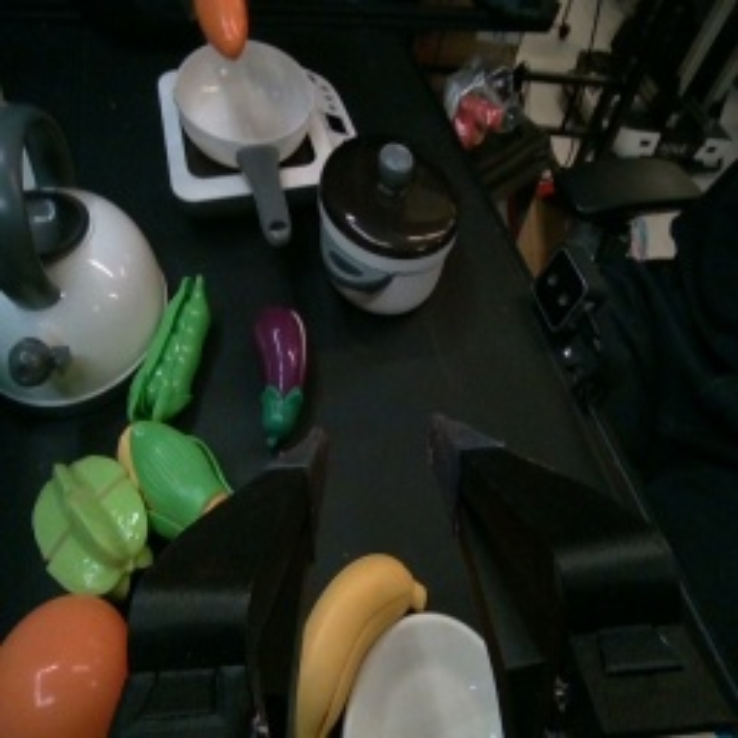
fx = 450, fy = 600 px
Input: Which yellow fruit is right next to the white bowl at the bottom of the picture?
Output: The banana
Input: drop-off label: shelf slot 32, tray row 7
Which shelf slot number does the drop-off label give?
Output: Slot 32
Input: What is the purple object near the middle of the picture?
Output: It is a toy eggplant with a green stem.
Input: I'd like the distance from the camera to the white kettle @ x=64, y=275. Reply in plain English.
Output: In this image, the depth of the white kettle @ x=64, y=275 is roughly 26.4 cm.
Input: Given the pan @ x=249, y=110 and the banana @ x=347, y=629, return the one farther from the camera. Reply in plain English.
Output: Between the banana @ x=347, y=629 and the pan @ x=249, y=110, the one that lies farther from the camera is the pan.
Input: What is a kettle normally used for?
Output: Boiling water
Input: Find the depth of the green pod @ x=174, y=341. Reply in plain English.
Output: The camera sees the green pod @ x=174, y=341 at a depth of 29.6 cm.
